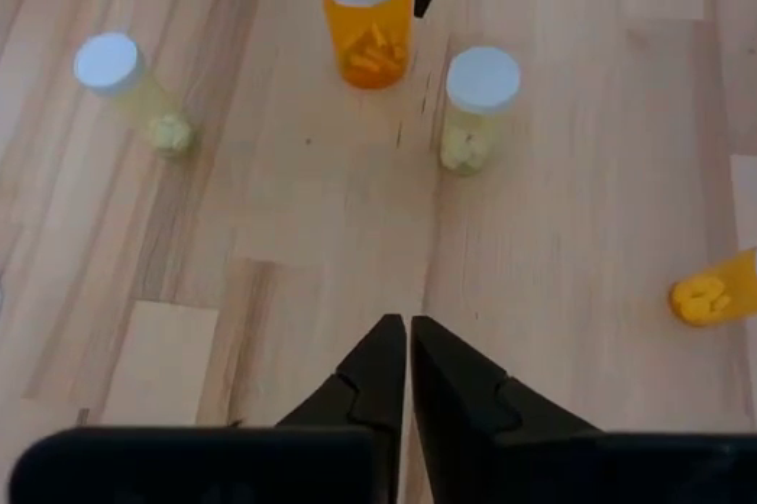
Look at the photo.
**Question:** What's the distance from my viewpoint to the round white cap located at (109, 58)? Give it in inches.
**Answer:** Roughly 7.3 in

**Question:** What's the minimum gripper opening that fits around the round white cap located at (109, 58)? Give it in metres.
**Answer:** Roughly 0.026 m

